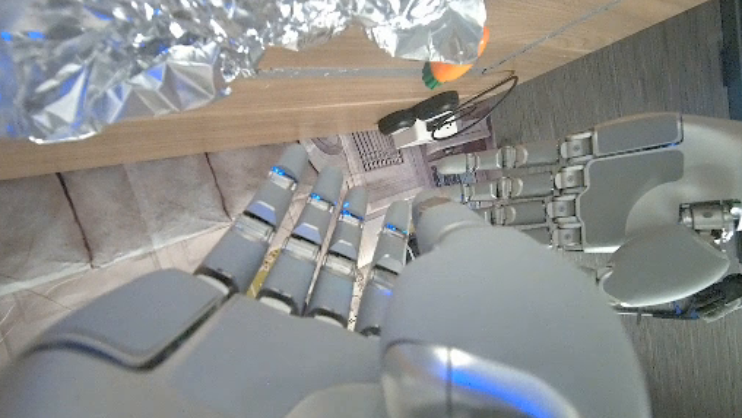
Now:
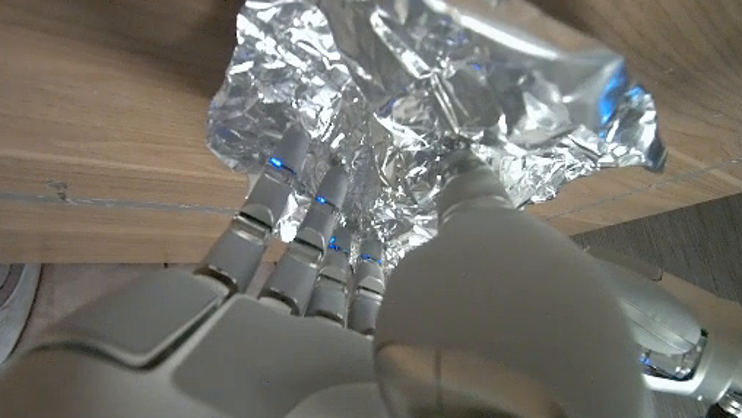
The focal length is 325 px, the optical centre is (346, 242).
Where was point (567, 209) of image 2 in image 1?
[546, 32]
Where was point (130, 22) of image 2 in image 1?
out of view
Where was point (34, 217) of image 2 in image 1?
out of view
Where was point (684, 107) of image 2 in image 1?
out of view
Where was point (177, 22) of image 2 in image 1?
out of view
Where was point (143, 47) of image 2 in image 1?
out of view
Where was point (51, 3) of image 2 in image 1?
out of view
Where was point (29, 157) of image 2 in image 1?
out of view
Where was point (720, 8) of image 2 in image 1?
out of view
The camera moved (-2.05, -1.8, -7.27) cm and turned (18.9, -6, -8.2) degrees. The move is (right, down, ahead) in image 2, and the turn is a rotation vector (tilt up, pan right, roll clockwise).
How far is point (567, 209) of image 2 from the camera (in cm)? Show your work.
In image 1: (546, 32)
Lens distortion: small, but non-square pixels can throw off triangulation
Depth ≈ 49.3 cm
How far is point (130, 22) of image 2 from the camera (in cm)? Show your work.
In image 1: out of view, so can't triangulate
Depth ≈ 13.8 cm
